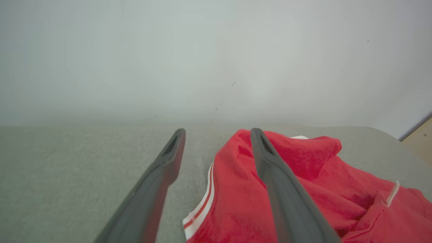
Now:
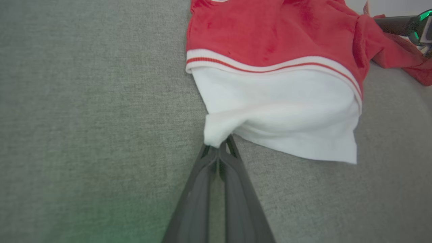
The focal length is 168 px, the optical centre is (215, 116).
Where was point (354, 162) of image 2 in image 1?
out of view
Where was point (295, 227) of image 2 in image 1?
out of view
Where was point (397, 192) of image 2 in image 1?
out of view
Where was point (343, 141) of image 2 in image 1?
out of view
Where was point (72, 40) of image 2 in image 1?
out of view
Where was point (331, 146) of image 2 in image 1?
out of view
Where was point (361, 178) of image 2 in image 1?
out of view
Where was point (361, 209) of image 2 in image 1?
out of view
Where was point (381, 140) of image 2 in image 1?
out of view
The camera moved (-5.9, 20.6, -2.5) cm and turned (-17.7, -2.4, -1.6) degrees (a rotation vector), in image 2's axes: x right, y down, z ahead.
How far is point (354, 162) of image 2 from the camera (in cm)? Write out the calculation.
In image 1: out of view, so can't triangulate
Depth ≈ 11.5 cm
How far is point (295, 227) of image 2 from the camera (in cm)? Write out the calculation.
In image 1: out of view, so can't triangulate
Depth ≈ 9.6 cm
